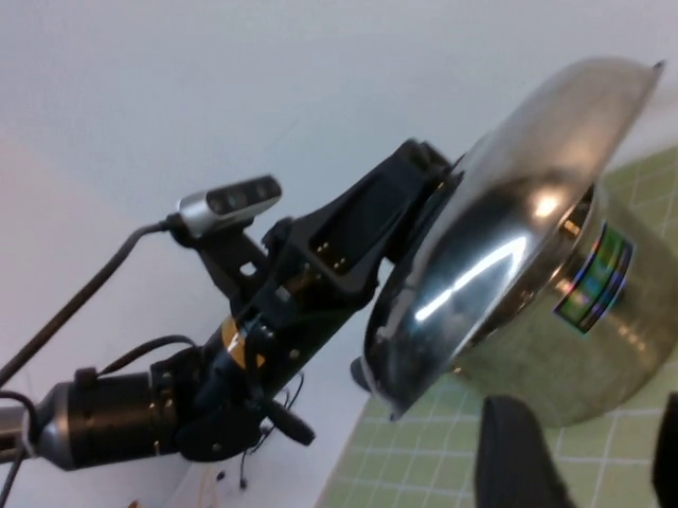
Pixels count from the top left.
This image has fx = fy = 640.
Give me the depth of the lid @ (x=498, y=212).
approx. 29.0 cm
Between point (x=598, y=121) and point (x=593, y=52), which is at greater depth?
point (x=593, y=52)
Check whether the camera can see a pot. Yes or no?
yes
